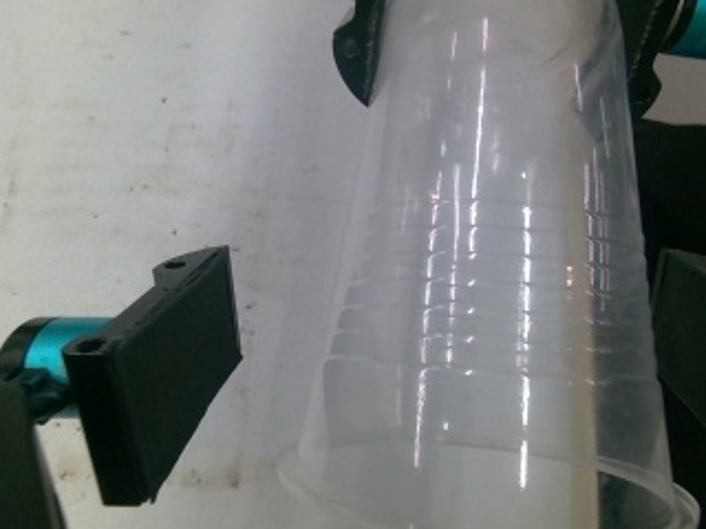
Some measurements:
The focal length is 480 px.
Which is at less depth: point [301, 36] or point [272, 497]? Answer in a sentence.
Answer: Of point [272, 497] and point [301, 36], the one nearer the lens is point [272, 497].
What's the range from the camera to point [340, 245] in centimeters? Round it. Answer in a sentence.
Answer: Point [340, 245] appears at a camera distance of 22 centimetres.
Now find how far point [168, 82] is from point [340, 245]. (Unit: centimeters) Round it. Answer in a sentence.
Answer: The Euclidean distance from point [340, 245] to point [168, 82] measures 12 centimetres.
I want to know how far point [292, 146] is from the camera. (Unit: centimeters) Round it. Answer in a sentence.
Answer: The distance from the camera to point [292, 146] comes out to 24 centimetres.
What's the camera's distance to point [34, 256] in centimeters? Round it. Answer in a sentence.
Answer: Point [34, 256] is at a depth of 23 centimetres.
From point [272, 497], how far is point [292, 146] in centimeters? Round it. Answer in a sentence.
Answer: Taking depth into account, point [272, 497] and point [292, 146] are 16 centimetres apart.
